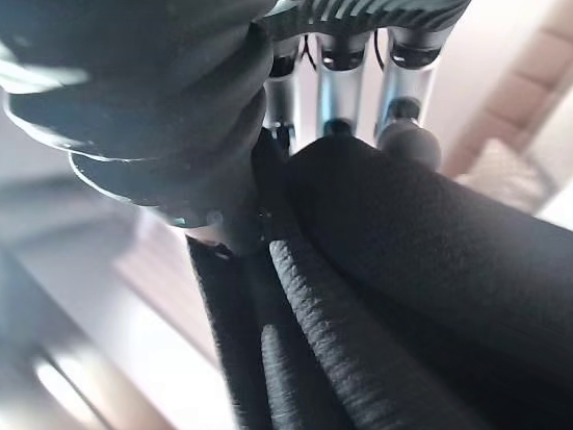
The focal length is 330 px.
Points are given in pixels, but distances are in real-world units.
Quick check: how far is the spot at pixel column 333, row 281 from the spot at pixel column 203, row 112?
4.2 centimetres.
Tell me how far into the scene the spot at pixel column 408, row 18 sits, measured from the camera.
8.1 centimetres.
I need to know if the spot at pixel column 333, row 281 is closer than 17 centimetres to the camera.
Yes.
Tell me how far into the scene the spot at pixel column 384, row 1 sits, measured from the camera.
7.5 centimetres.
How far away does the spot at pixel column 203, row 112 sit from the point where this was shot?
5.9 centimetres.
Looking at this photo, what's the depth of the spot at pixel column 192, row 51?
5.1 centimetres.
